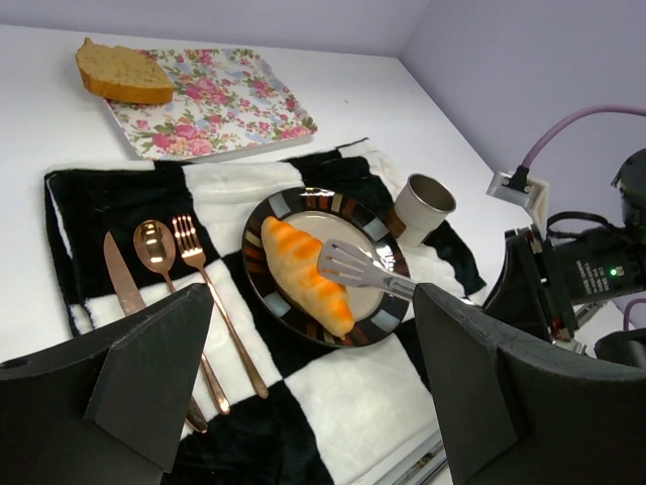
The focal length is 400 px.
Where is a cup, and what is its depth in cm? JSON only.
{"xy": [425, 202], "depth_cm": 51.8}
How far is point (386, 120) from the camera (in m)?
0.78
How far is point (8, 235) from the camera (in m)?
0.36
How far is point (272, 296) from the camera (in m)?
0.42
